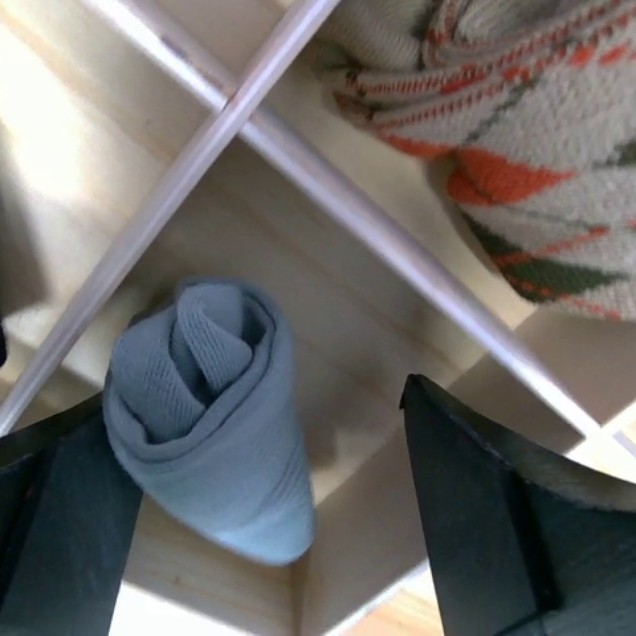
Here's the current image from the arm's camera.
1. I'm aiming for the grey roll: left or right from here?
left
